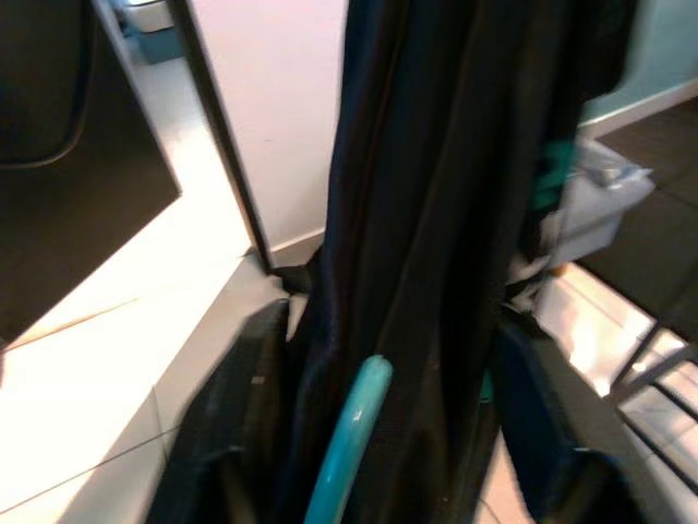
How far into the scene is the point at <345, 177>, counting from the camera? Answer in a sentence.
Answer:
The point at <345, 177> appears at a camera distance of 9 centimeters.
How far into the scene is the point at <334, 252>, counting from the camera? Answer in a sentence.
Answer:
The point at <334, 252> appears at a camera distance of 9 centimeters.
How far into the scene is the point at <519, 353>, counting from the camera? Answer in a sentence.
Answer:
The point at <519, 353> appears at a camera distance of 9 centimeters.
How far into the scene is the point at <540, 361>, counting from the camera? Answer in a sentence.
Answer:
The point at <540, 361> appears at a camera distance of 8 centimeters.
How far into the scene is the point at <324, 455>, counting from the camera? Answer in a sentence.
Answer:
The point at <324, 455> appears at a camera distance of 7 centimeters.
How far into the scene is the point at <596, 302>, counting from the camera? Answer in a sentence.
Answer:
The point at <596, 302> appears at a camera distance of 111 centimeters.
